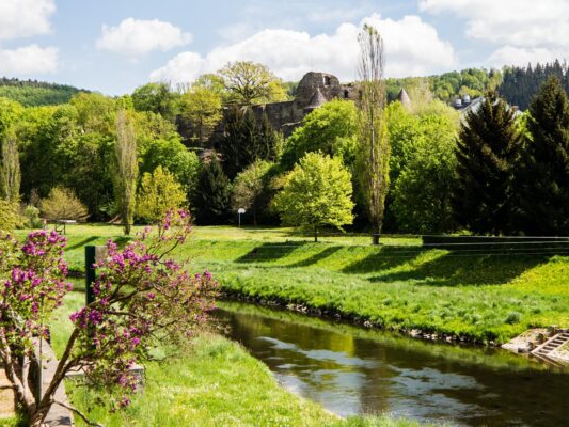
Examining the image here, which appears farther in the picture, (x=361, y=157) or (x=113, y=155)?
(x=113, y=155)

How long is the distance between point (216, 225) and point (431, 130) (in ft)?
104

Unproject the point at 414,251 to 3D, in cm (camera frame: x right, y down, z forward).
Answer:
(770, 224, 3913)

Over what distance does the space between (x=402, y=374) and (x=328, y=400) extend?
3.87 metres

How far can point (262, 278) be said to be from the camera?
1514 inches

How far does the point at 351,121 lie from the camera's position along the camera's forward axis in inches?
2691

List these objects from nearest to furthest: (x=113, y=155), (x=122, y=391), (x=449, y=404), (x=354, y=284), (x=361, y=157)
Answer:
(x=122, y=391), (x=449, y=404), (x=354, y=284), (x=361, y=157), (x=113, y=155)

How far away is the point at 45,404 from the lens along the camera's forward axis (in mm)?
9503

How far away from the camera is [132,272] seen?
9.52 m

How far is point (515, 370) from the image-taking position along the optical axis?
20.4m

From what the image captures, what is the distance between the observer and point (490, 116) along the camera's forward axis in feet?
123

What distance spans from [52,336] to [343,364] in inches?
358

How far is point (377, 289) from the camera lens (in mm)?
32322

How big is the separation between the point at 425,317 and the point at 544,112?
14005mm

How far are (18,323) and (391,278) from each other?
94.8 ft

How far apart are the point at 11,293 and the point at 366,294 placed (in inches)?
946

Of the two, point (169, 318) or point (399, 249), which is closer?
point (169, 318)

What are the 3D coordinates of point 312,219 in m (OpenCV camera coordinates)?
(1.99, 0.42, 47.54)

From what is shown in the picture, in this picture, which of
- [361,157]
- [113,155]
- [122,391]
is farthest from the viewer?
[113,155]

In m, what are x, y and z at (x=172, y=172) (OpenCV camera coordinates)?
(-13.46, -4.94, 79.86)

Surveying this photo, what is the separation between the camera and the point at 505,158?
123ft

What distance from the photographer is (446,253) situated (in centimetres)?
3752

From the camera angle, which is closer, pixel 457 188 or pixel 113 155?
pixel 457 188
